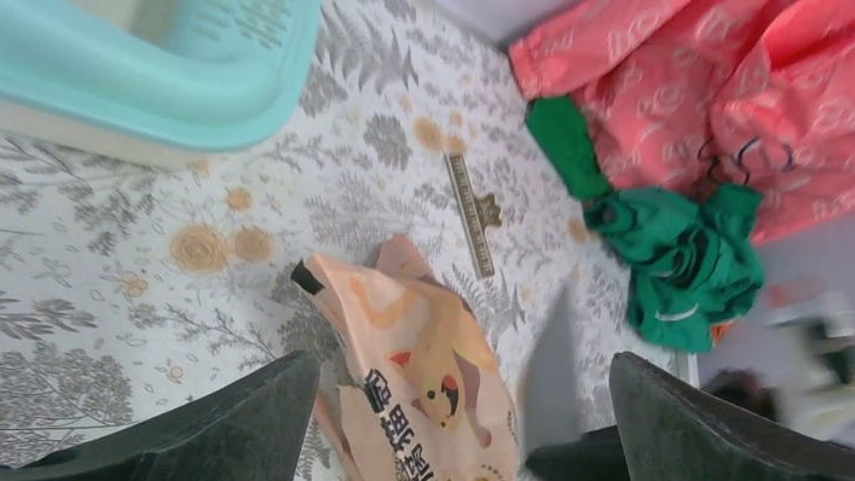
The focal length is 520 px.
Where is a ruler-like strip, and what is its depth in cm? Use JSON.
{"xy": [452, 160], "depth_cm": 59.5}
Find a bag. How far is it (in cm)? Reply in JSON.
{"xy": [417, 426], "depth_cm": 36.4}
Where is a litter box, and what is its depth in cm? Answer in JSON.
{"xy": [146, 81], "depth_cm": 28.4}
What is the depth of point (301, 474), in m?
0.399
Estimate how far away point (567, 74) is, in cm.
68.9
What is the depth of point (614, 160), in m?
0.786
